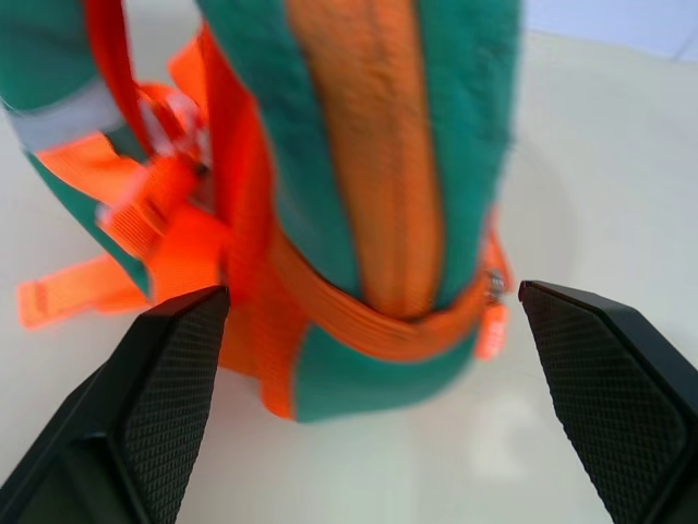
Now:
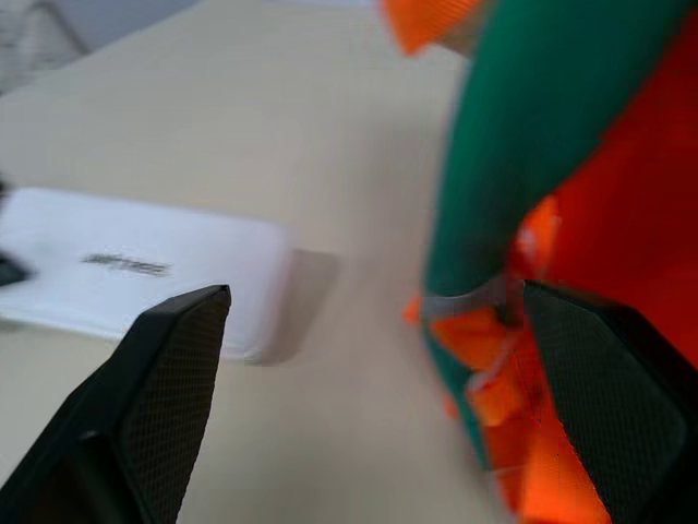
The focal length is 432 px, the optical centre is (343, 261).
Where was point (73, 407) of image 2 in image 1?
on the gripper
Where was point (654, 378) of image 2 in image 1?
on the gripper
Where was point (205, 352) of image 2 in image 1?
on the gripper
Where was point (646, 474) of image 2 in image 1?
on the gripper
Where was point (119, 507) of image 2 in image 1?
on the gripper
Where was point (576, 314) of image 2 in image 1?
on the gripper
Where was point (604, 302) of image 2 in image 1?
on the gripper
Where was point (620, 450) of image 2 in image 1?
on the gripper
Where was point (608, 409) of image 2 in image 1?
on the gripper
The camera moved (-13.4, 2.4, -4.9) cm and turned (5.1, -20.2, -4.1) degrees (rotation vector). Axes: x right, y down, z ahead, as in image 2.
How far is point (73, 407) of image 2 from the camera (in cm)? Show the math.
In image 1: it moves with the camera, so can't triangulate
Depth ≈ 5.8 cm
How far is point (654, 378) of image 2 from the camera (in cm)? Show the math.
In image 1: it moves with the camera, so can't triangulate
Depth ≈ 6.2 cm
